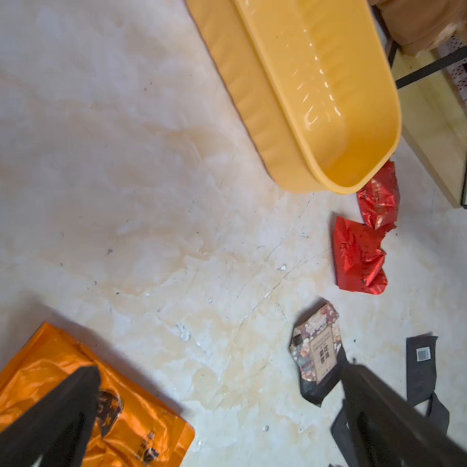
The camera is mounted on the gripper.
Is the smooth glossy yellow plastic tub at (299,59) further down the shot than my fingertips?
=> no
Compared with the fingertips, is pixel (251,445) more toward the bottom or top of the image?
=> bottom
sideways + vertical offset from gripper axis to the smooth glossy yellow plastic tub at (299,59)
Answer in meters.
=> right 0.091 / up 0.116
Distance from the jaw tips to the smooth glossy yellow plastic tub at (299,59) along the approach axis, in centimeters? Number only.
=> 28.3
